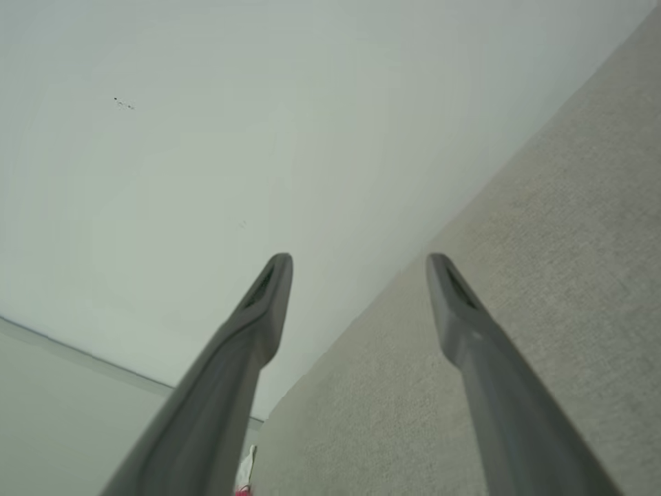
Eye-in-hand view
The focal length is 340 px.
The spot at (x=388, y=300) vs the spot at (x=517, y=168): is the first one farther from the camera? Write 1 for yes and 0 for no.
1
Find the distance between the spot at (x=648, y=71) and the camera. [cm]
The spot at (x=648, y=71) lies at roughly 24.2 cm from the camera.
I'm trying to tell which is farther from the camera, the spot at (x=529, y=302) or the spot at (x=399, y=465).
Of the two, the spot at (x=529, y=302) and the spot at (x=399, y=465), the farther is the spot at (x=399, y=465).
